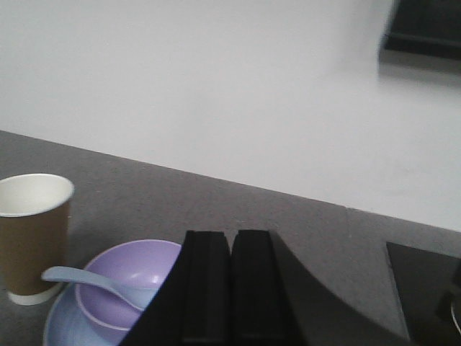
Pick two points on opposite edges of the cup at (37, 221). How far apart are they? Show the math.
Physical span ≈ 14.9 cm
Edge pixels: (37, 174), (37, 303)
Apparent span = 303 - 174 = 129 px
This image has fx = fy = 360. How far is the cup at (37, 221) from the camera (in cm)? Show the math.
Depth = focal length * physical span / apparent span = 360 * 14.9 / 129 = 41.6 cm
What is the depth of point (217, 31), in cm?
64.6
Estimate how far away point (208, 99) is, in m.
0.694
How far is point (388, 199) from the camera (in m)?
0.672
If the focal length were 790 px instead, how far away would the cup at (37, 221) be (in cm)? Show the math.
Depth = focal length * physical span / apparent span = 790 * 14.9 / 129 = 91.2 cm
